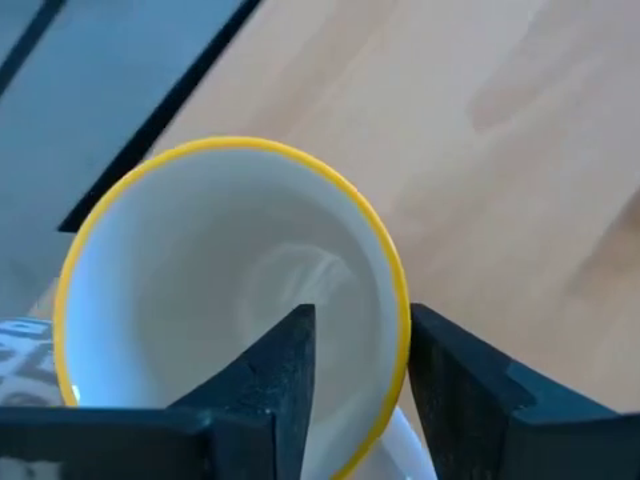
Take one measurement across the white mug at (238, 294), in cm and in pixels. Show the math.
True size ≈ 7.7 cm
Endpoints: (74, 243), (408, 347)
Apparent size = sqrt((408 - 74)^2 + (347 - 243)^2) = 350 px
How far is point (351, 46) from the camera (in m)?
0.212
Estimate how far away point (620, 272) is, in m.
0.184
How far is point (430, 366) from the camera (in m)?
0.086
